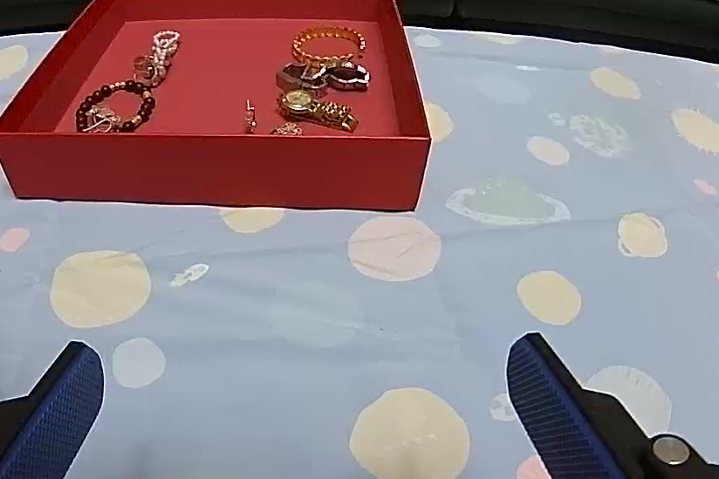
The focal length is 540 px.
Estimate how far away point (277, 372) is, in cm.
21.9
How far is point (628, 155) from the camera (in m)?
0.325
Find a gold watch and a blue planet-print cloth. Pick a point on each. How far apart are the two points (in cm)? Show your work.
Gold watch: at (318, 109), depth: about 34.2 cm
Blue planet-print cloth: at (563, 286), depth: about 24.8 cm
Offset across the image: about 15.8 cm
Depth offset = 34.2 - 24.8 = 9.4 cm
Total distance = sqrt(offset across the image^2 + depth offset^2) = sqrt(15.8^2 + 9.4^2) = 18.4 cm
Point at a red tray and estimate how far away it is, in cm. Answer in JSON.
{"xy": [214, 181], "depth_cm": 27.9}
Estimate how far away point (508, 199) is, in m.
0.295
